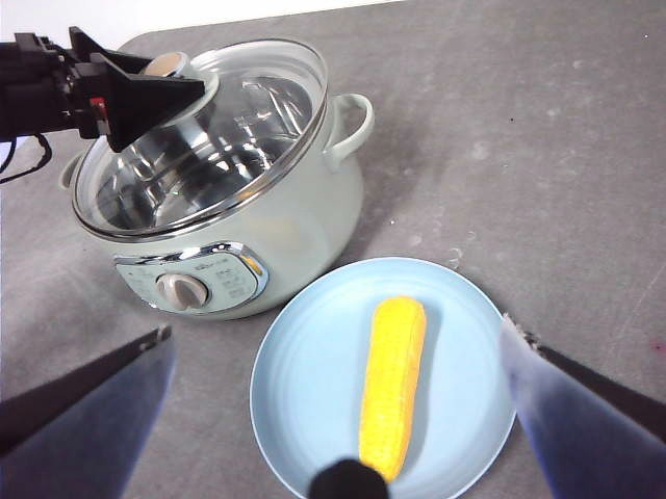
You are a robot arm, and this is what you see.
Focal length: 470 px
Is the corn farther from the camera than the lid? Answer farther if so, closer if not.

closer

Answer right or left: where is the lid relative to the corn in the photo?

left

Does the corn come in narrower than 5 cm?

Yes.

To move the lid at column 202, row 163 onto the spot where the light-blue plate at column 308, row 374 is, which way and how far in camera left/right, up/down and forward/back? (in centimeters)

12.3 to the right; 19.4 down; 12.7 back

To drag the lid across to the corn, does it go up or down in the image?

down

